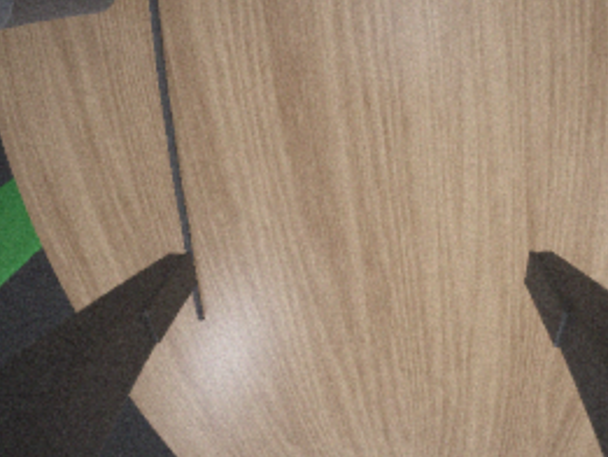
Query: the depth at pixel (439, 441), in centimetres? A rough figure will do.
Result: 32 centimetres
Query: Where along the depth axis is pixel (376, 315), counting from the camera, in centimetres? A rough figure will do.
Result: 26 centimetres
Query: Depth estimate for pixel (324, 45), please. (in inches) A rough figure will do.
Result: 7 inches
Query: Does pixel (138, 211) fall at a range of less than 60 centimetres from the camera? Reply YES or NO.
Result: YES
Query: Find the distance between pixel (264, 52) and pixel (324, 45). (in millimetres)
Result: 30 millimetres
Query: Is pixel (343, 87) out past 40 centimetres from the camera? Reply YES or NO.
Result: NO
